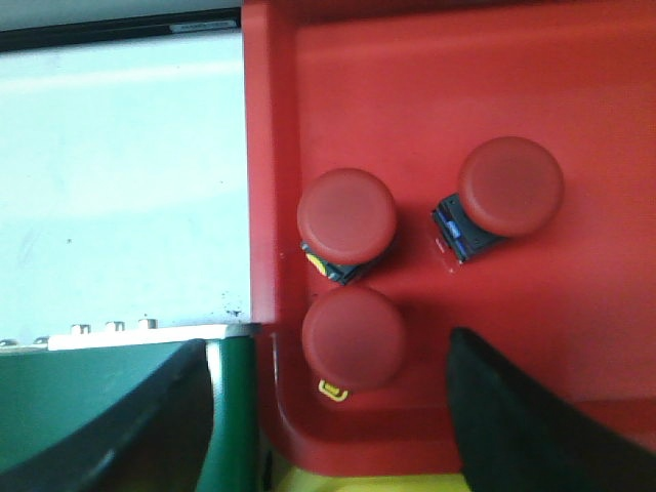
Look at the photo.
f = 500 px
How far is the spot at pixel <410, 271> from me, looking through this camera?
25.5 centimeters
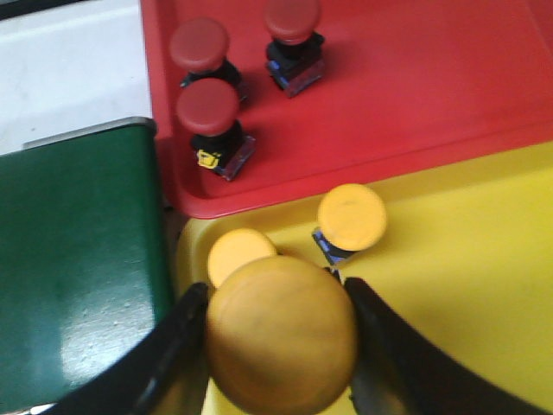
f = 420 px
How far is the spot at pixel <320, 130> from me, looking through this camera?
33.1 centimeters
